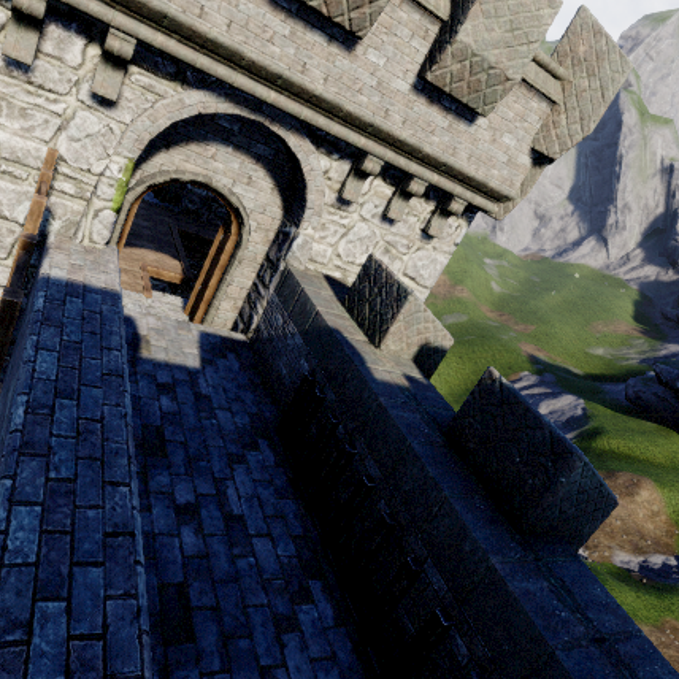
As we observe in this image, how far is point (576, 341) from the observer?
65598 millimetres

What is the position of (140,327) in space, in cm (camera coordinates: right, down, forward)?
(-321, -22, 802)

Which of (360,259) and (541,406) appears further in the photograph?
(541,406)

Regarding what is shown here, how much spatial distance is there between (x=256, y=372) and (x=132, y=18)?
212 inches

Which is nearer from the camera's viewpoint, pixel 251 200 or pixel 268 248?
pixel 251 200

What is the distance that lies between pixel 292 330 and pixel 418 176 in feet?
11.0

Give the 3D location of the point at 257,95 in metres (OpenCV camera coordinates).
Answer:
(-1.14, -3.39, 6.72)

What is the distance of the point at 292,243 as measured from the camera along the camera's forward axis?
862cm

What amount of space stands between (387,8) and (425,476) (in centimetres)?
609

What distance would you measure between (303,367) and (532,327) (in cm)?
6463

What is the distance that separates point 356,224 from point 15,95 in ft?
17.7

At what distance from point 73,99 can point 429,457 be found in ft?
20.5

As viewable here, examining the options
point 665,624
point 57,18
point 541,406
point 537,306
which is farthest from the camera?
point 537,306

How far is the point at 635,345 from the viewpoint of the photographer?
6615 cm

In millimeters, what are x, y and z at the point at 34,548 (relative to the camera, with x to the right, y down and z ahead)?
(-1983, 1334, 3319)

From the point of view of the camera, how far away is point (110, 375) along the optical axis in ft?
16.6

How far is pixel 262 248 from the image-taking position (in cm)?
933

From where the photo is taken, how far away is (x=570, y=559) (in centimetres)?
509

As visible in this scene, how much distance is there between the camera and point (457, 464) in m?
5.59

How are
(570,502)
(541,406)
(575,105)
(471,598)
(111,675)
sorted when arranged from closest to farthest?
(111,675)
(471,598)
(570,502)
(575,105)
(541,406)

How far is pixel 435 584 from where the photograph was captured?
491cm

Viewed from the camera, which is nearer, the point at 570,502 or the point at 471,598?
the point at 471,598

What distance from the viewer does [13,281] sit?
3.66 metres
